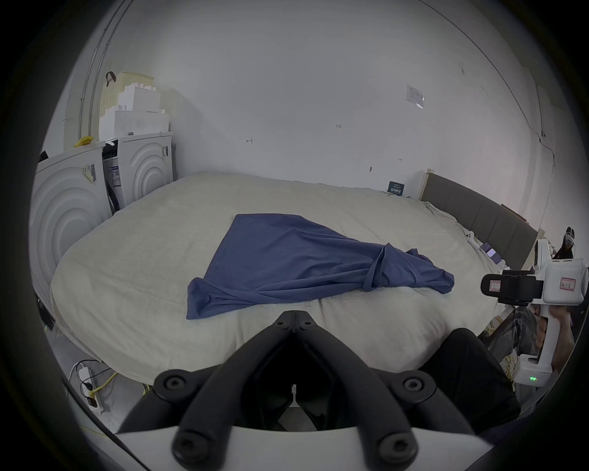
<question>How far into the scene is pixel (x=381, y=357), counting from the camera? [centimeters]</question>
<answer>22.8 centimeters.</answer>
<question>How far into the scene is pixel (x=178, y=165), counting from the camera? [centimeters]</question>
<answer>115.5 centimeters.</answer>
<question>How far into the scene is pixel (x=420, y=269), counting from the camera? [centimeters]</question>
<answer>38.0 centimeters.</answer>
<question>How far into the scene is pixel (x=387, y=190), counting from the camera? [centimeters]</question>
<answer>139.8 centimeters.</answer>
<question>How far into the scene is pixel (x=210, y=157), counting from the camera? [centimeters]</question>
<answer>116.3 centimeters.</answer>
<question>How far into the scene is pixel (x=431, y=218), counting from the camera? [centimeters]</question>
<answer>91.2 centimeters.</answer>
